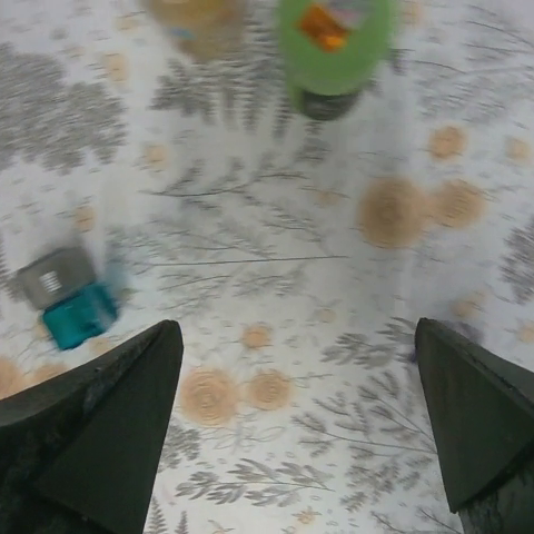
I need to center on the green bottle. Shift left or right?
Answer: right
Is the green bottle still farther away than 0.07 m along the line the tool tip is pointing?
Answer: yes
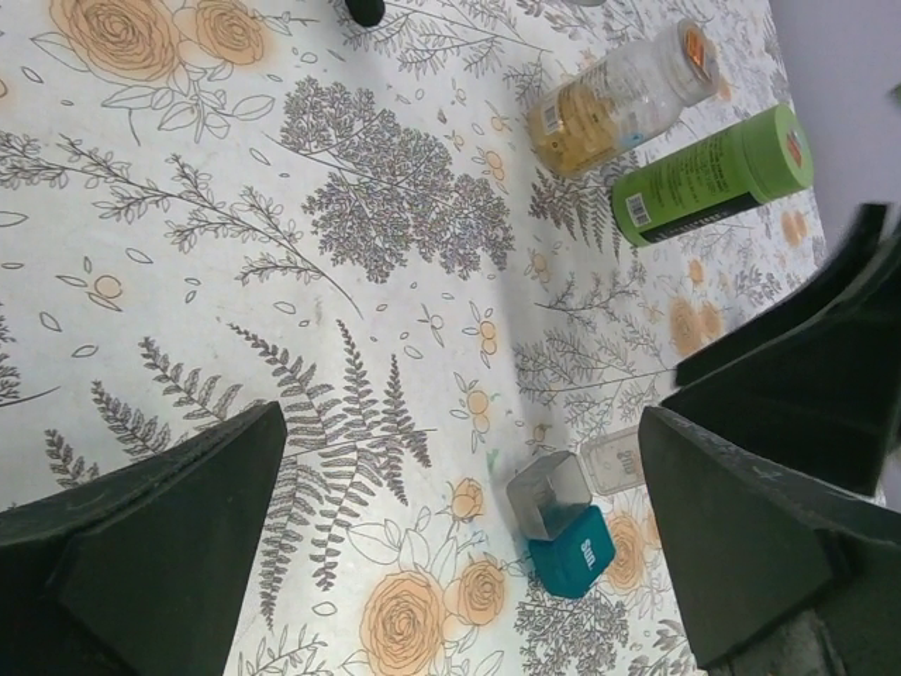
I need to center on the green labelled bottle. Shift left or right?
Answer: right
Is the green labelled bottle still farther away than 0.1 m along the line the tool tip is pointing?
Answer: yes
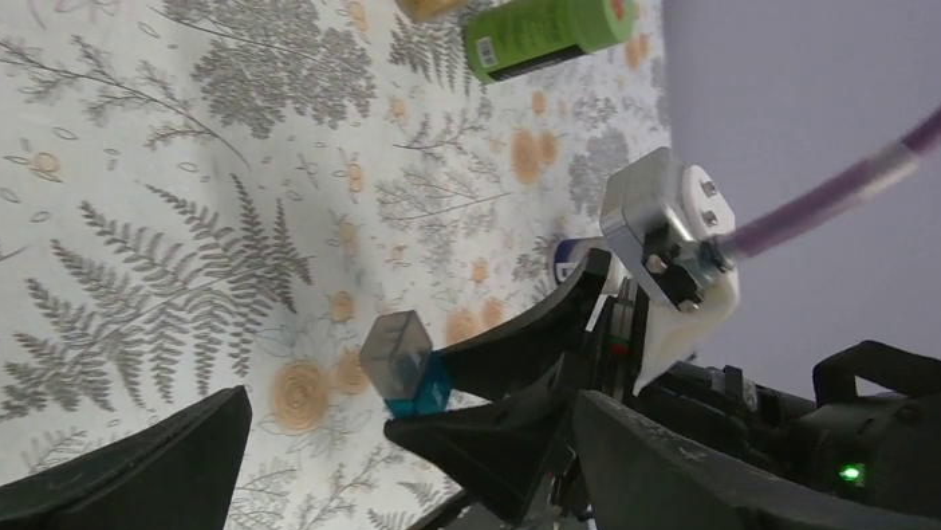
I need to center on the green bottle. Shift left or right?
Answer: right
Is the green bottle still farther away than 0.79 m along the line the tool tip is pointing?
Answer: no
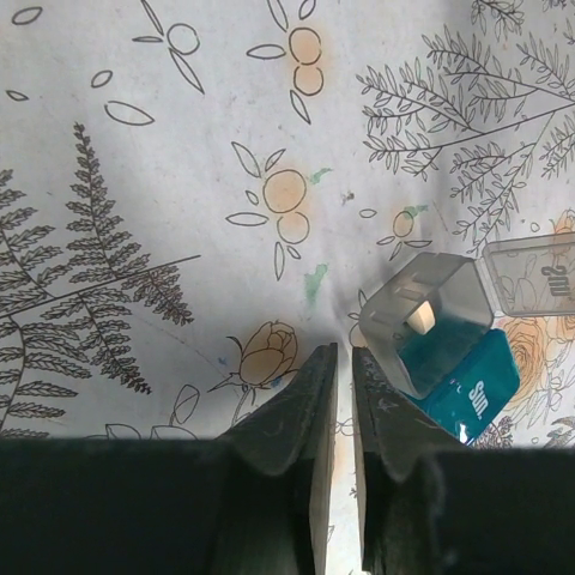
I need to center on the teal box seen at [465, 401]. Shift left or right?
Answer: right
